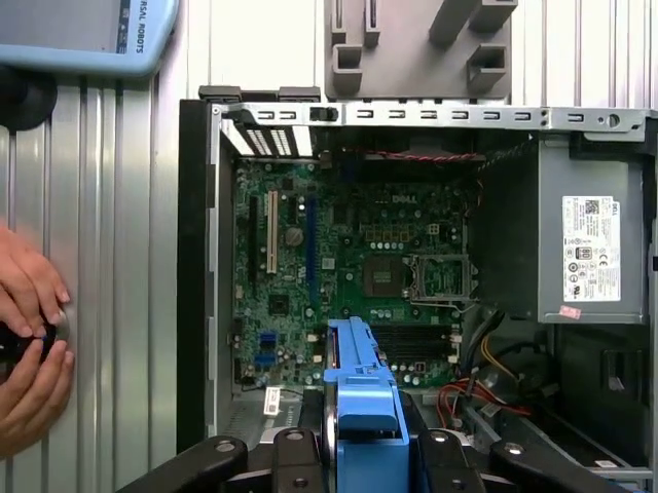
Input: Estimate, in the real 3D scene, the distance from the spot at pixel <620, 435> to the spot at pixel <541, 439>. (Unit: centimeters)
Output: 6.2
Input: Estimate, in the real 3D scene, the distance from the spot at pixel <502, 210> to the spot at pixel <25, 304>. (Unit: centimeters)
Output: 46.5
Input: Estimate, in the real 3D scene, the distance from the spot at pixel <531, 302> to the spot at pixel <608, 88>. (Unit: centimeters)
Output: 31.7
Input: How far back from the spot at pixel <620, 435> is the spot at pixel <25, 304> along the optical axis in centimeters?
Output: 5.9
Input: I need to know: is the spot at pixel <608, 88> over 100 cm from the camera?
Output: No
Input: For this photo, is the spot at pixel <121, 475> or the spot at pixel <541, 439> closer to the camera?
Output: spot at pixel <541, 439>
